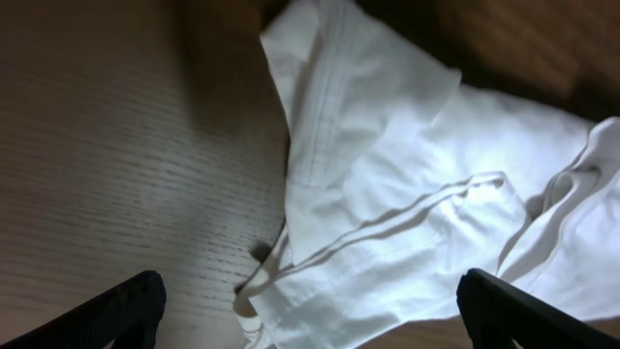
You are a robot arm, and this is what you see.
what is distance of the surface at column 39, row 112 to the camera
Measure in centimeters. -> Approximately 14.0 cm.
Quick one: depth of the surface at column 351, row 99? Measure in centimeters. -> Approximately 15.1 cm.
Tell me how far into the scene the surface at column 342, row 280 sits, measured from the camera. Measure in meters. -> Approximately 0.190 m.
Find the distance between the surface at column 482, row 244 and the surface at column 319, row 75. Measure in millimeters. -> Approximately 156 mm.
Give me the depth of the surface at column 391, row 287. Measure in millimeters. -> Approximately 198 mm.
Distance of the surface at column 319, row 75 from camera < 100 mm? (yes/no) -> No.
